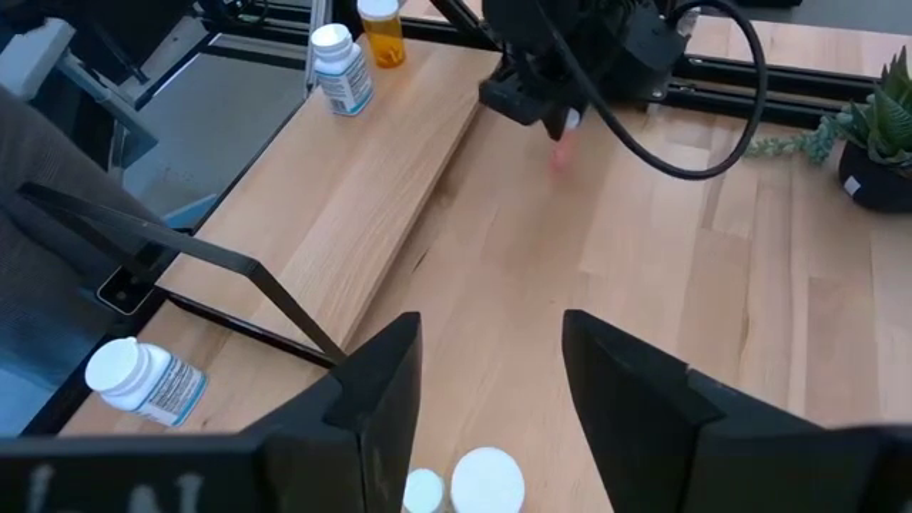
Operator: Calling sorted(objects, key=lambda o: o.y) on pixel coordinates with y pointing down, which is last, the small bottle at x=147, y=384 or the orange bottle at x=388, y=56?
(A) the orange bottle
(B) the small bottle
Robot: (B) the small bottle
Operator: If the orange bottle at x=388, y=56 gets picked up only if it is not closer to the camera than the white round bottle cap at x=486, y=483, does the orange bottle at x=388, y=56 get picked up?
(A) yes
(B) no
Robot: (A) yes
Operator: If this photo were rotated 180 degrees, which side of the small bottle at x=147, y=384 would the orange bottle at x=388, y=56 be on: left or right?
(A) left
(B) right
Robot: (A) left
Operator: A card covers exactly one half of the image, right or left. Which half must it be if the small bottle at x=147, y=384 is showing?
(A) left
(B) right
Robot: (B) right
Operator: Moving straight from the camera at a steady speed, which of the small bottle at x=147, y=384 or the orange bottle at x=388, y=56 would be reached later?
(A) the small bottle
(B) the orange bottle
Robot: (B) the orange bottle
